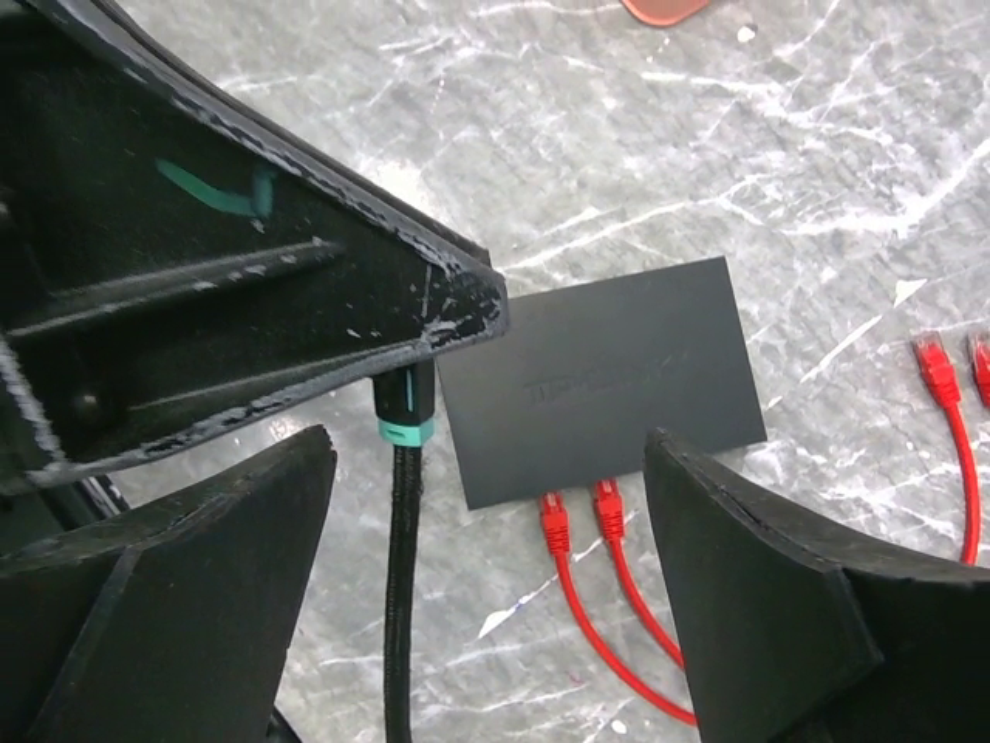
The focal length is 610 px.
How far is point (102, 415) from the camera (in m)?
0.098
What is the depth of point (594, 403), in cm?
30.7
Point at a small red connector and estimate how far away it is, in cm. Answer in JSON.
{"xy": [930, 352], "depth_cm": 34.1}
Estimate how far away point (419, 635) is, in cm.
31.7
